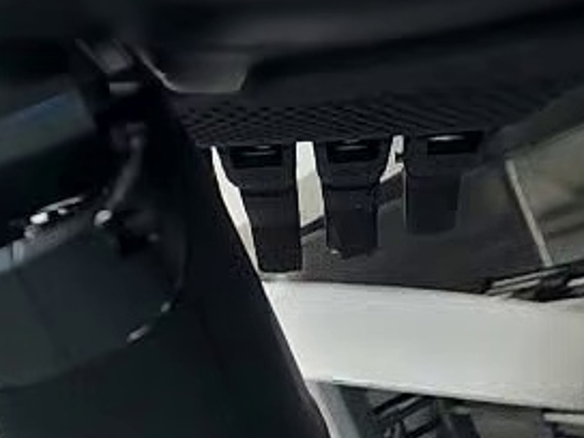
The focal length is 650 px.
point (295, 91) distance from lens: 0.067 m
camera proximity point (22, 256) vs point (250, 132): Point (22, 256)
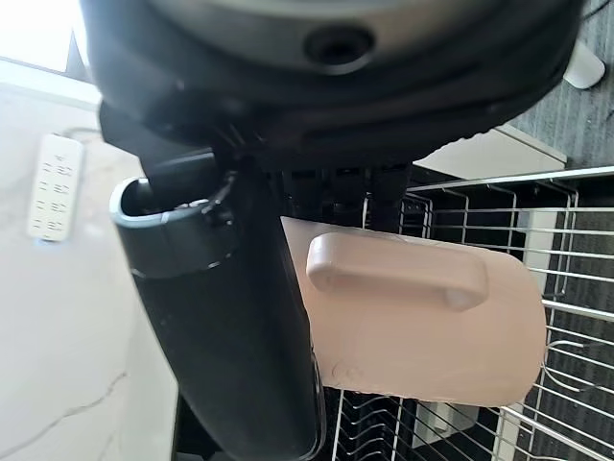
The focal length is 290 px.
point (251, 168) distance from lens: 0.062 m
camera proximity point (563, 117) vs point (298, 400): Point (298, 400)
